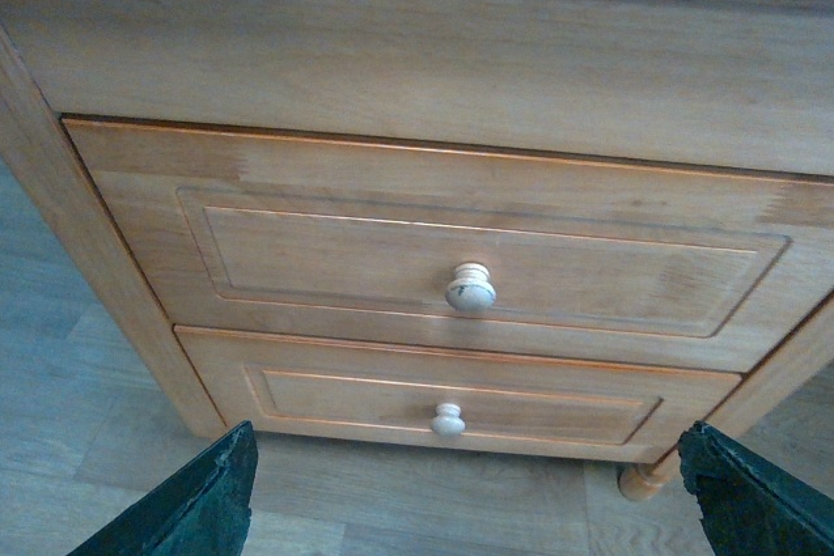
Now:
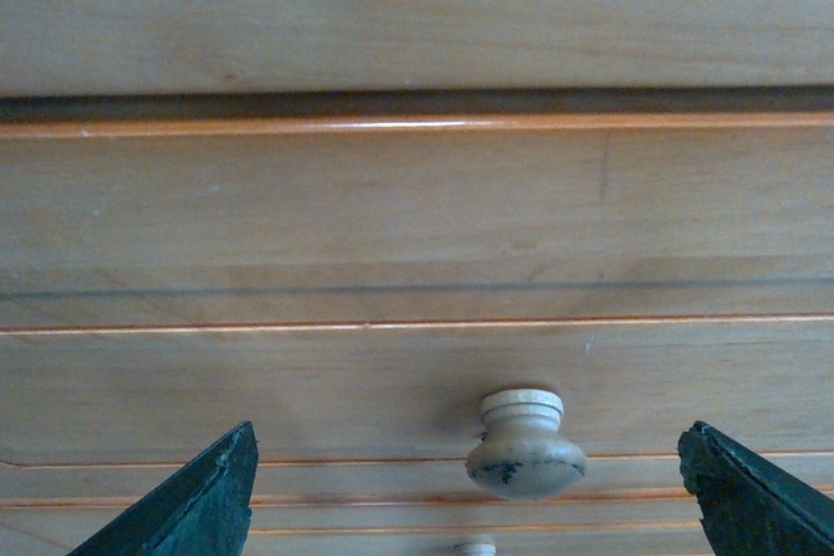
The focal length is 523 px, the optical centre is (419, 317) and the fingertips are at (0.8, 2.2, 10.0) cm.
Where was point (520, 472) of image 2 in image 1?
[466, 291]
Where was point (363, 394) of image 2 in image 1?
[404, 260]
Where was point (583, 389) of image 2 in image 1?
[498, 267]
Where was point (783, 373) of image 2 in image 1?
[581, 267]
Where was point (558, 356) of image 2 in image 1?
[485, 247]
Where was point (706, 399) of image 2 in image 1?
[553, 281]
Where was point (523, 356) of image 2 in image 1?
[470, 245]
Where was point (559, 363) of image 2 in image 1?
[486, 250]
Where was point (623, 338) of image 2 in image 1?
[510, 239]
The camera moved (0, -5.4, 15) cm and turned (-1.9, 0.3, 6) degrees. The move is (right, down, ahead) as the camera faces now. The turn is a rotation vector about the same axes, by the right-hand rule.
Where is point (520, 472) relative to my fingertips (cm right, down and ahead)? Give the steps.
Match in image 1: (466, 291)
Lens distortion: small
Without the rotation = (466, 291) rotated by (1.9, -0.3, -6) degrees = (459, 269)
Disparity in y = 269 − 472 = -203 px
Pixels from centre = 269 − 317 = -48 px
Depth = (focal length × move down − pixels from centre × move ahead) / disparity = (523 × (-5.4) − (-48) × 15) / (-203) = (-2824.2 − (-720)) / (-203) = -2104.2 / (-203) = 10.4 cm
Right of the camera = (x − centre x) × depth / focal length = (520 − 419) × 10.4 / 523 = 2.0 cm
Down from the camera = (y − centre y) × depth / focal length = (472 − 317) × 10.4 / 523 = 3.1 cm
From the fingertips = (right, down, depth) − fingertips = (2.0, 3.1, 10.4) − (0.8, 2.2, 10.0) = (1.2, 0.9, 0.4) cm
Between the fingers? yes
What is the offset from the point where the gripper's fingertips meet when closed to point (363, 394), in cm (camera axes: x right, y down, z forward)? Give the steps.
Match in image 1: (404, 260)
Lens distortion: small
Without the rotation = (404, 260) rotated by (1.9, -0.3, -6) degrees = (394, 244)
Disparity in y = 244 − 394 = -150 px
Pixels from centre = 244 − 317 = -73 px
Depth = (focal length × move down − pixels from centre × move ahead) / disparity = (523 × (-5.4) − (-73) × 15) / (-150) = (-2824.2 − (-1095)) / (-150) = -1729.2 / (-150) = 11.5 cm
Right of the camera = (x − centre x) × depth / focal length = (363 − 419) × 11.5 / 523 = -1.2 cm
Down from the camera = (y − centre y) × depth / focal length = (394 − 317) × 11.5 / 523 = 1.7 cm
From the fingertips = (right, down, depth) − fingertips = (-1.2, 1.7, 11.5) − (0.8, 2.2, 10.0) = (-2.0, -0.5, 1.5) cm
Between the fingers? no
